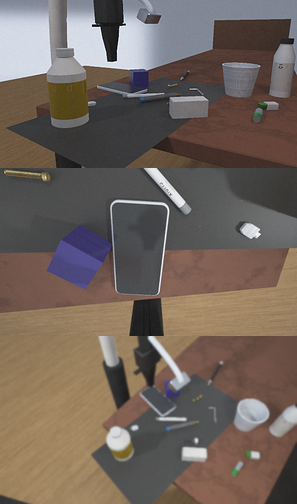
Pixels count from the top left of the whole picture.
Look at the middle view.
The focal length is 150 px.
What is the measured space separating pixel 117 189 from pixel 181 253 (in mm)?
116

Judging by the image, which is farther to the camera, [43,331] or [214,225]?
[43,331]

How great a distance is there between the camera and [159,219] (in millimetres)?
177

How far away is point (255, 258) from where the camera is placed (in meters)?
0.210

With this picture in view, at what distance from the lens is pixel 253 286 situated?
234 millimetres

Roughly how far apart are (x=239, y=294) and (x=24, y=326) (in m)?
2.255

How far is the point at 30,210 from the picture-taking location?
0.599 feet

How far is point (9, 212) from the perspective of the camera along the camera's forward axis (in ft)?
0.605

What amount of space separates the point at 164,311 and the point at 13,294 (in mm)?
1408

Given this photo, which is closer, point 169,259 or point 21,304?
point 169,259

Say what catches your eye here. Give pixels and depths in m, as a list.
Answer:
- plug [250, 230]: 0.184 m
- block [79, 256]: 0.158 m
- bolt [29, 174]: 0.158 m
- pen [169, 189]: 0.160 m
- phone [138, 245]: 0.194 m

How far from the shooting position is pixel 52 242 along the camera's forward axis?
0.203 meters

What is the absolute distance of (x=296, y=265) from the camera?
1222mm

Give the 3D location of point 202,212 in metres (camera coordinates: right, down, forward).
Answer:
(0.065, -0.048, 0.180)

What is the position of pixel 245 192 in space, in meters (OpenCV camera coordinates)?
(0.109, -0.068, 0.169)

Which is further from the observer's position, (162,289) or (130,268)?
(162,289)

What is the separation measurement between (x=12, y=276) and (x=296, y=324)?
232.0 centimetres

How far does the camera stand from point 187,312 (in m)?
1.505
